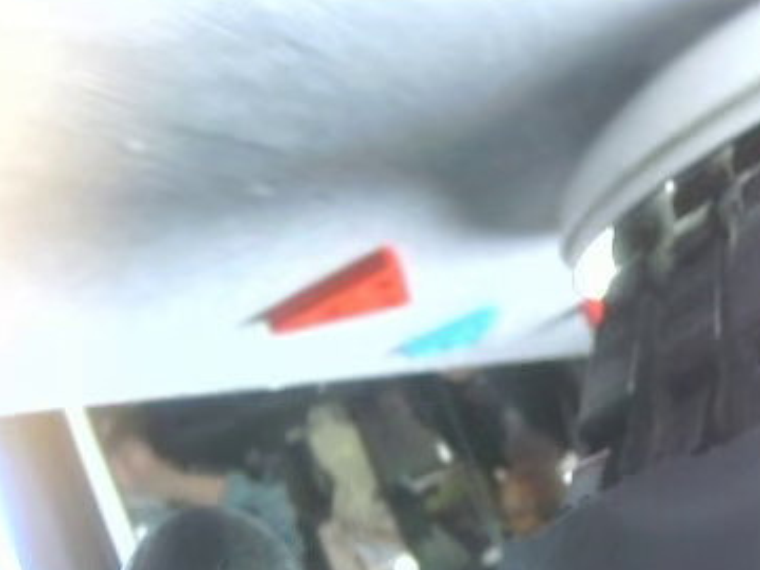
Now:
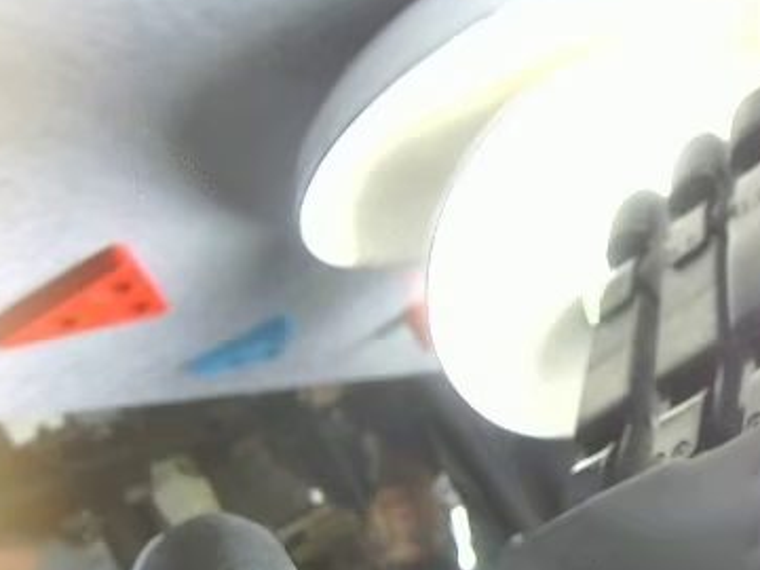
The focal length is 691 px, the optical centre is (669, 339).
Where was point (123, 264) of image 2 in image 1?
[389, 264]
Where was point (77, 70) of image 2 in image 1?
[407, 99]
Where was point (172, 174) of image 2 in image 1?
[449, 187]
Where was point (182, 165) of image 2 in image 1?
[460, 180]
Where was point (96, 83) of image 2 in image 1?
[418, 110]
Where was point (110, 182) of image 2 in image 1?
[400, 194]
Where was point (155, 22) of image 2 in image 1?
[482, 56]
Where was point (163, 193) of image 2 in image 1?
[437, 203]
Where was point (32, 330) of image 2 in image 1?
[303, 317]
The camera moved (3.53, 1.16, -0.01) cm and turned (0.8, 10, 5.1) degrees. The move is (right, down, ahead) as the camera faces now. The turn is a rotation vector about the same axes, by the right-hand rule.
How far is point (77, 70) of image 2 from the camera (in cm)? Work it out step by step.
Same point in image 1: (407, 99)
Lens distortion: too large to triangulate
Depth by eye ≈ 14.2 cm
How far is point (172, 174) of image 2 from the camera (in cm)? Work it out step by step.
Same point in image 1: (449, 187)
Lens distortion: small
Without the rotation = (449, 187) rotated by (-0.8, -10, -5.1) degrees = (294, 213)
Shift in x = 294 - 172 = 122 px
Pixels from centre = 294 - 669 = -375 px
Depth = (focal length × move right - pixels from centre × move ahead) / shift = (691 × 3.53 - (-375) × (-0.01)) / 122 = (2439.23 - 3.75) / 122 = 2435.48 / 122 = 20.0 cm
